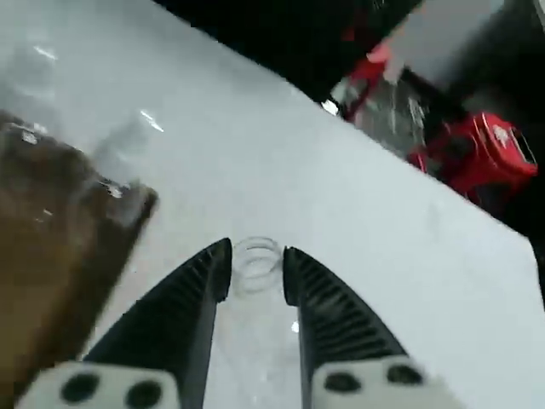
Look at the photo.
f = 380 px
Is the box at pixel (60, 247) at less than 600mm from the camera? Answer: yes
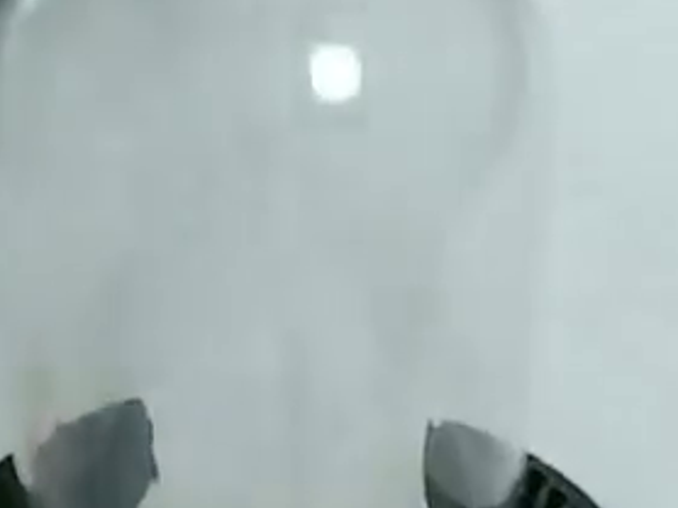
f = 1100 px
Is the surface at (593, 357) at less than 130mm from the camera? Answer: no
